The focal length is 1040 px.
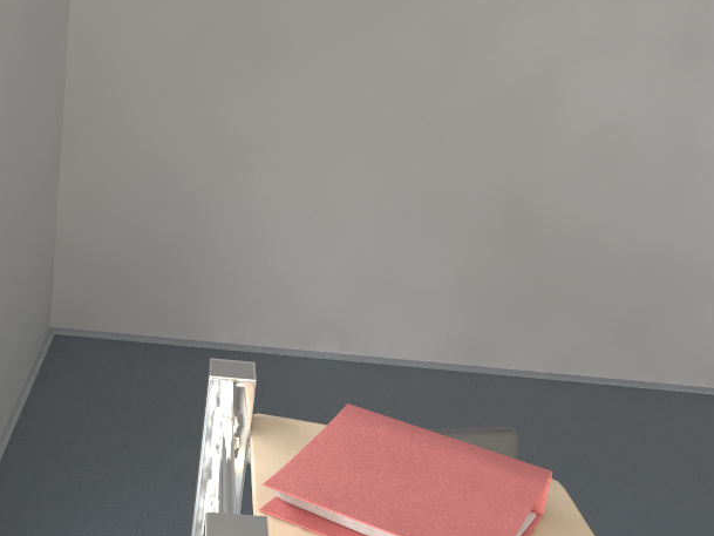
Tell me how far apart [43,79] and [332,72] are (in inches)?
62.0

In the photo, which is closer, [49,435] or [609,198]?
[49,435]

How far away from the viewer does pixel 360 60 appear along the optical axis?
18.2 ft

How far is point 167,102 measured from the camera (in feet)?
18.0

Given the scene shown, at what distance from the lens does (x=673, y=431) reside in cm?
573

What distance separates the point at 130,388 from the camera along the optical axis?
17.1ft

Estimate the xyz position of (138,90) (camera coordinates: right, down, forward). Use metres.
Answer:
(-1.15, -0.94, 5.44)

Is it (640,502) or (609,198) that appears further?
(609,198)

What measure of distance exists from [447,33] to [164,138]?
5.27ft

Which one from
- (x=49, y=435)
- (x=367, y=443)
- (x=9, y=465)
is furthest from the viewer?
(x=49, y=435)

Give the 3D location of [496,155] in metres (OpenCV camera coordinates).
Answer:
(0.77, -0.62, 5.79)

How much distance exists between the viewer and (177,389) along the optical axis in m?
5.28

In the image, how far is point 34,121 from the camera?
451 centimetres

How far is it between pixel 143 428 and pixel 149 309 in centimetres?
113

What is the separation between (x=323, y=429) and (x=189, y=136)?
421cm

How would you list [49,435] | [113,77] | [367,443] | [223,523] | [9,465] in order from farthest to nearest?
[113,77] > [49,435] > [9,465] > [367,443] > [223,523]

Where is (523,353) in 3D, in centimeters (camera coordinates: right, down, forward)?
(97, 50, 617)

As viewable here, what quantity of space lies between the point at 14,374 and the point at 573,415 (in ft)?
9.69

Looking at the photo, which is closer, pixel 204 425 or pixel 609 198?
pixel 204 425

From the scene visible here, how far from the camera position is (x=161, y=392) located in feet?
17.1

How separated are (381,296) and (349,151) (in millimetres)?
858

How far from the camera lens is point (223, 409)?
1.59 m

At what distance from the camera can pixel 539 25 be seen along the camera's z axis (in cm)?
560
